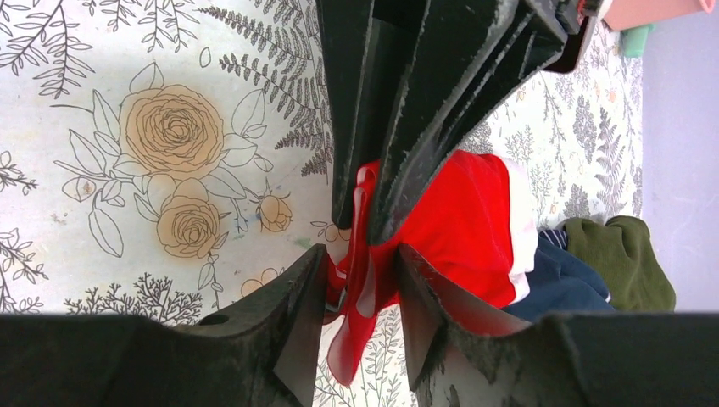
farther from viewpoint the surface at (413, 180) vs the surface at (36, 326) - the surface at (413, 180)
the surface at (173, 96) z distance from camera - 154 mm
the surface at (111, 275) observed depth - 142 mm
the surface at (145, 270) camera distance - 149 mm
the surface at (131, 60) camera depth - 144 mm
